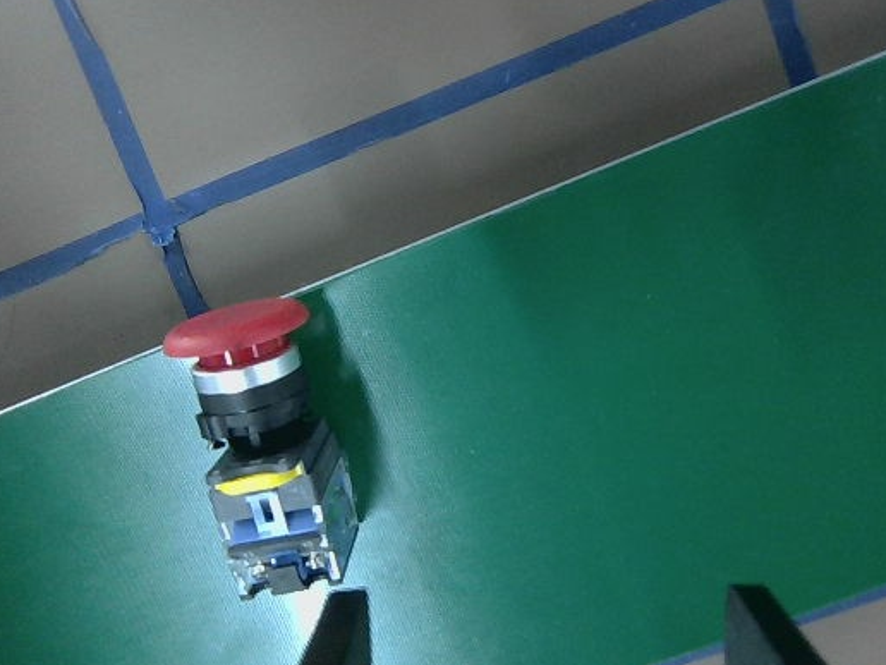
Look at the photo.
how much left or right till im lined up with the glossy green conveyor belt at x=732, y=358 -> 60 mm to the right.
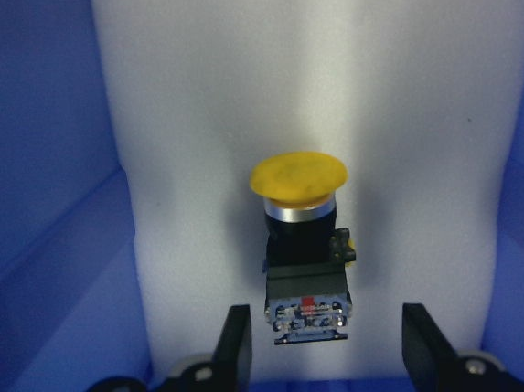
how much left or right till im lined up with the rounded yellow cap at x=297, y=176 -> 11 mm to the left.
